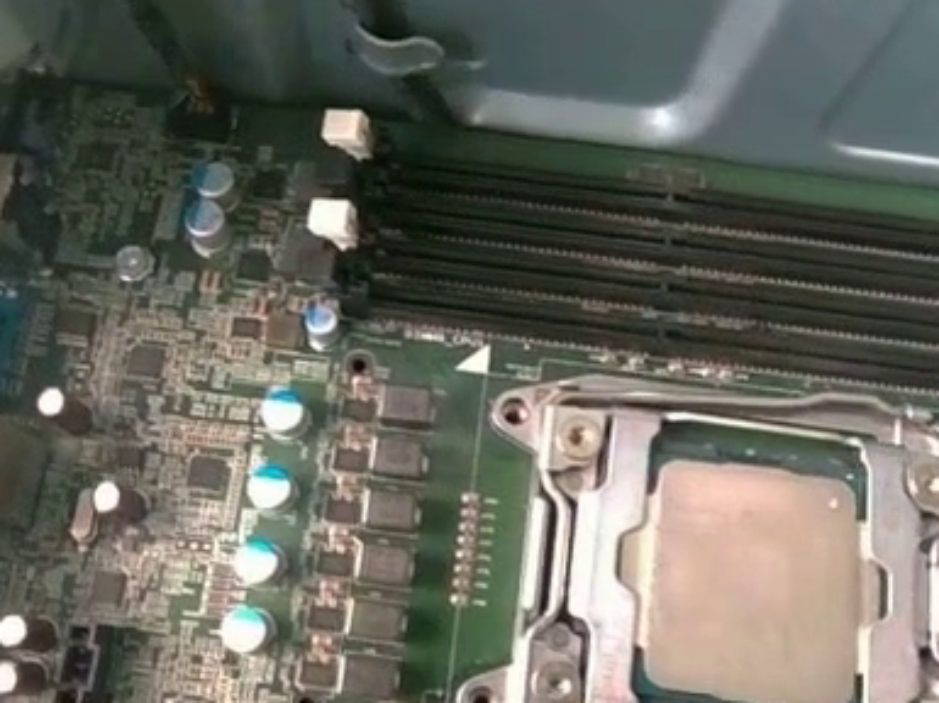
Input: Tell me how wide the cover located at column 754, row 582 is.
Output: About 4.1 centimeters
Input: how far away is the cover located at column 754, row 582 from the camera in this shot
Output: About 17.8 centimeters
